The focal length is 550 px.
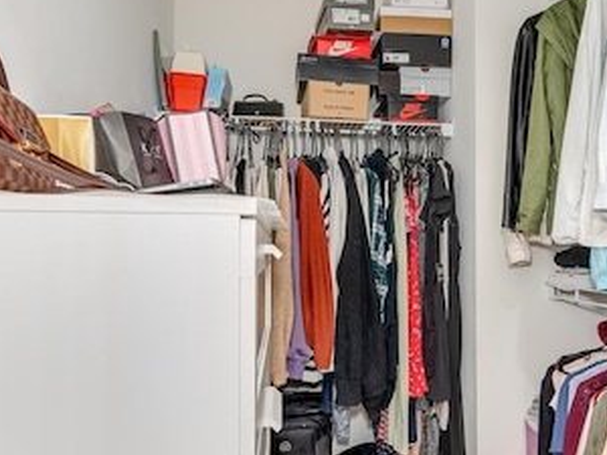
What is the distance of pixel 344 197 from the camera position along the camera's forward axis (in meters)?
2.07

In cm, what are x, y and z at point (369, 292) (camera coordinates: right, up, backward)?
(25, -24, -199)

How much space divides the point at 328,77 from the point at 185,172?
3.87ft

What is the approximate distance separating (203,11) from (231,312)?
7.14 feet

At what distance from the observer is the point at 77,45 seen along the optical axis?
4.84 feet

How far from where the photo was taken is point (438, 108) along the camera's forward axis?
7.36 feet

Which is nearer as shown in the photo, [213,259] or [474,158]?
[213,259]

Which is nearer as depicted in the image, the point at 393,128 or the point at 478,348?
the point at 478,348

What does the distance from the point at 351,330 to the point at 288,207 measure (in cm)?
50

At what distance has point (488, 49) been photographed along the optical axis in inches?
74.7

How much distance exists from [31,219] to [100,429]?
251 mm

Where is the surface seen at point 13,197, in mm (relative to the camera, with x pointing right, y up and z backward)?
(-320, 33, -664)

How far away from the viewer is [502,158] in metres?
1.89

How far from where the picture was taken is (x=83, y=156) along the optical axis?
3.50 feet

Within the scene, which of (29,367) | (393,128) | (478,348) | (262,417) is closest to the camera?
(29,367)

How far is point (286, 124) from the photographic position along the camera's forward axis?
7.29 feet

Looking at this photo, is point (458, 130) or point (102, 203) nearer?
point (102, 203)

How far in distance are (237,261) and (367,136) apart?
1729mm

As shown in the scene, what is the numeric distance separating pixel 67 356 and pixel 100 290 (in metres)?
0.08

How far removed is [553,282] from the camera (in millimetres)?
1780

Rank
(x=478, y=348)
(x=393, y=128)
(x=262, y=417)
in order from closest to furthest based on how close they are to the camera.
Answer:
(x=262, y=417)
(x=478, y=348)
(x=393, y=128)

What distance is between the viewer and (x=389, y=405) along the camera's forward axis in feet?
6.72

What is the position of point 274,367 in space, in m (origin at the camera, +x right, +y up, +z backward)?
(-0.08, -0.46, -1.81)
